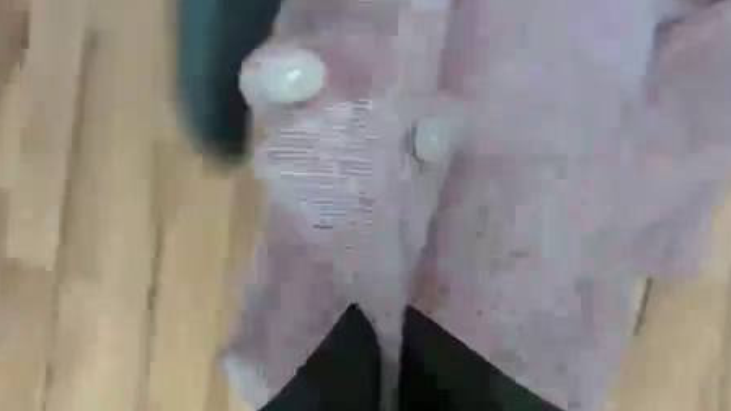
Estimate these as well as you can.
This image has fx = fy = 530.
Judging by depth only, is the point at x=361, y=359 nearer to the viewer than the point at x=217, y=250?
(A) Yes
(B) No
A
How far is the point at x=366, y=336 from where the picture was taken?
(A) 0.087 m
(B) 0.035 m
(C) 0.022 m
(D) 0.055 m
A
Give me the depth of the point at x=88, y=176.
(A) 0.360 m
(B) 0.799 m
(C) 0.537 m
A
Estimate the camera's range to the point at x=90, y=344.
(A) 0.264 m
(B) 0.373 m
B
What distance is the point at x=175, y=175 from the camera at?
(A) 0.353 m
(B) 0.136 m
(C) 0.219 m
A
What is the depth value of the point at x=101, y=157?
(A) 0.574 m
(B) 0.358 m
B
